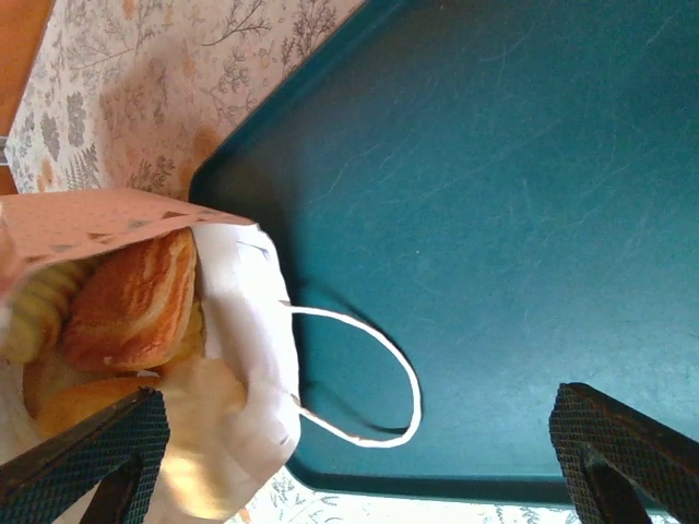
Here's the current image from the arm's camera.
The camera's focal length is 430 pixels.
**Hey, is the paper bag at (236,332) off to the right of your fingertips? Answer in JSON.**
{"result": false}

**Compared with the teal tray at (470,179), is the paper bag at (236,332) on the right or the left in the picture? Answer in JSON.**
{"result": "left"}

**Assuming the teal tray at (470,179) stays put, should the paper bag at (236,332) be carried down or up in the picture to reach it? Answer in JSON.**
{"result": "up"}

